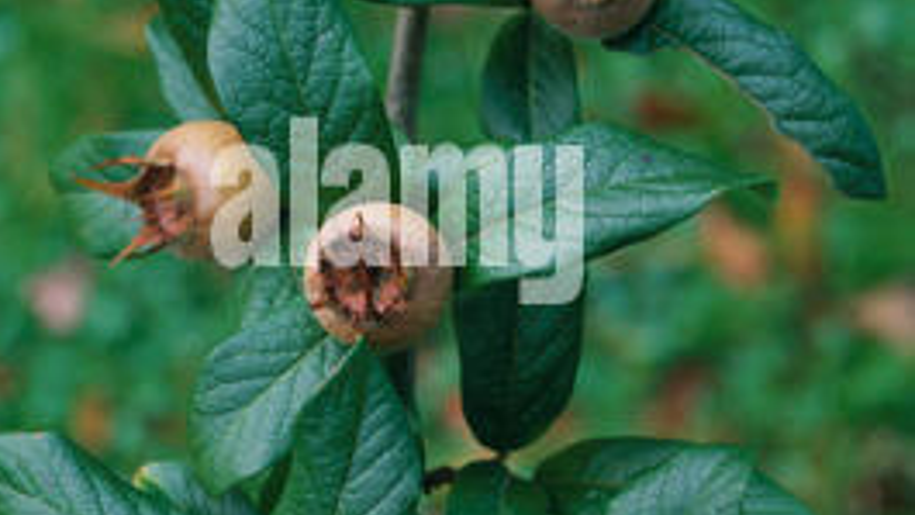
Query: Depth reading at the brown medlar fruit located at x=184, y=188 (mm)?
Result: 542 mm.
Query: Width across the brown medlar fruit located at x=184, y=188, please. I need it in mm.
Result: 28 mm.
